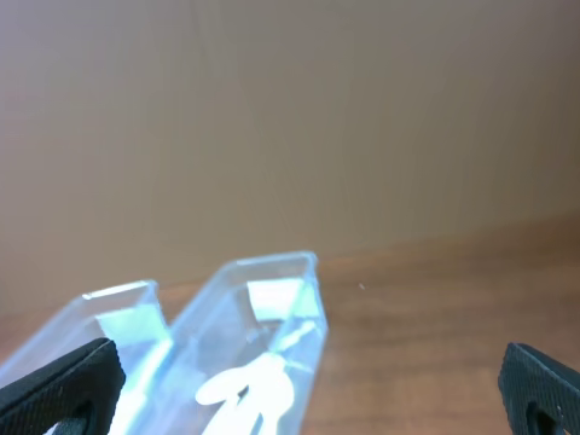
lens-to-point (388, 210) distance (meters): 0.617
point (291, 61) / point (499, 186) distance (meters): 0.359
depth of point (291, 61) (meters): 0.548
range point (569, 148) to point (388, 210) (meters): 0.271
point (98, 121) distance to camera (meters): 0.632
